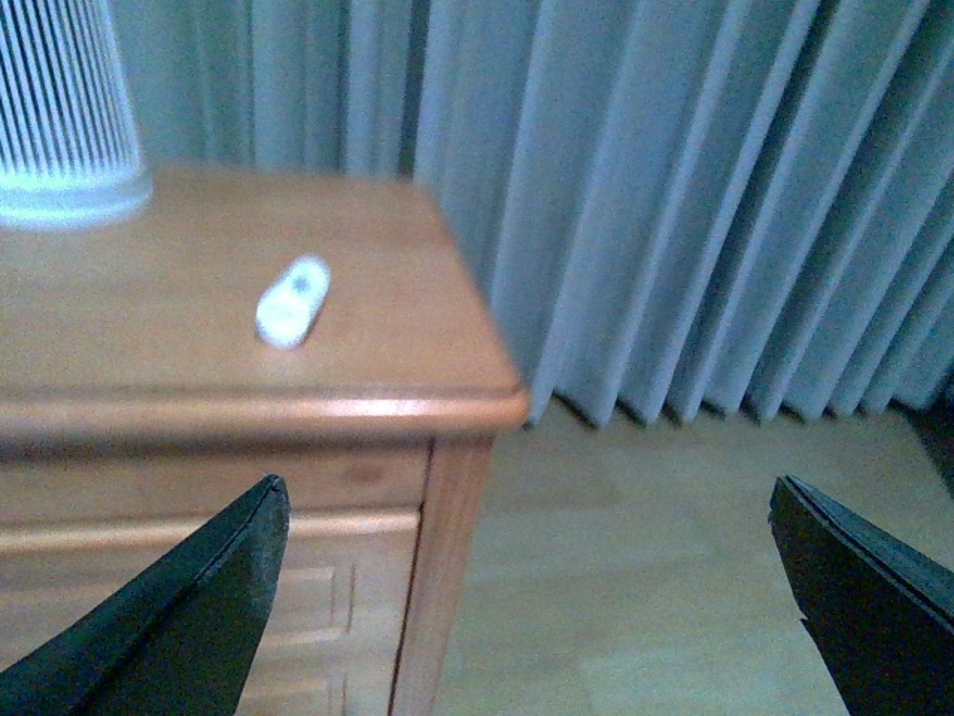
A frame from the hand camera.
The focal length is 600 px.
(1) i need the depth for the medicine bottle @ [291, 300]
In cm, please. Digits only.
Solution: 33.2
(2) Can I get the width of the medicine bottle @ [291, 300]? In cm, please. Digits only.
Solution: 3.0
